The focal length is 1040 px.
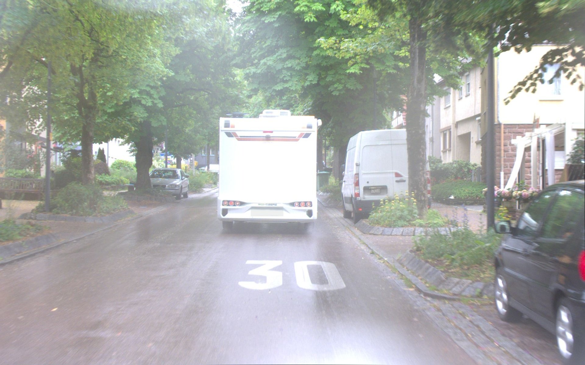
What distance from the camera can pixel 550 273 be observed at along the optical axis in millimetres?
7588

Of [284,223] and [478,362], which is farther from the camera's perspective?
[284,223]

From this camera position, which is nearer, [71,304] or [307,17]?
[71,304]

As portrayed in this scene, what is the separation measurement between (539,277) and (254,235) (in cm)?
1568

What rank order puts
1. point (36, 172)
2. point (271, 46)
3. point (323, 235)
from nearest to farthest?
point (323, 235)
point (271, 46)
point (36, 172)

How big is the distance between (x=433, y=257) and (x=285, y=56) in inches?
866

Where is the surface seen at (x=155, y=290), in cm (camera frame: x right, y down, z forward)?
(-170, 139, 1309)

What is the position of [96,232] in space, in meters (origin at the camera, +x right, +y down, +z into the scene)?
(-4.37, 1.21, 23.53)

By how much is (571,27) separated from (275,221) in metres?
13.1

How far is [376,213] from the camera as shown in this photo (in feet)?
91.8

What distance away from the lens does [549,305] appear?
7.54 meters

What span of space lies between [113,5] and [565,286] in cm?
1441

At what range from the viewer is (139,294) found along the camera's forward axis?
1233 centimetres

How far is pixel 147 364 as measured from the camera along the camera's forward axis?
803cm

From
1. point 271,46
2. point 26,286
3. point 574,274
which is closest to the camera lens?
point 574,274

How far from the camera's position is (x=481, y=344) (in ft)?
30.3

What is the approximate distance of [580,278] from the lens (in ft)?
24.6

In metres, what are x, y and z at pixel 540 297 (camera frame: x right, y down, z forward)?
(1.80, 0.85, 7.53)

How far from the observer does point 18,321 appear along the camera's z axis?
10.2 meters

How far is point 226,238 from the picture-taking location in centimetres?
2206

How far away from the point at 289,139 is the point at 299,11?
1537cm

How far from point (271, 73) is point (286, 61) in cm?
72

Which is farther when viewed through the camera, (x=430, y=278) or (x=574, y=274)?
(x=430, y=278)
